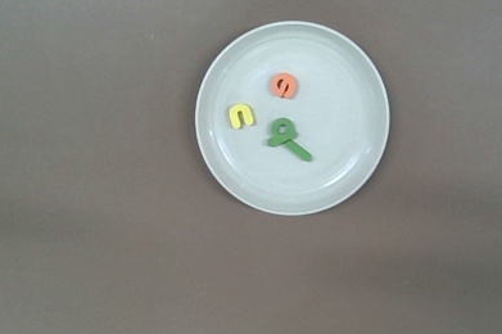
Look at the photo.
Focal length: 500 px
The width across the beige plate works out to 19.8 cm.
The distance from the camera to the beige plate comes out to 53.4 cm.
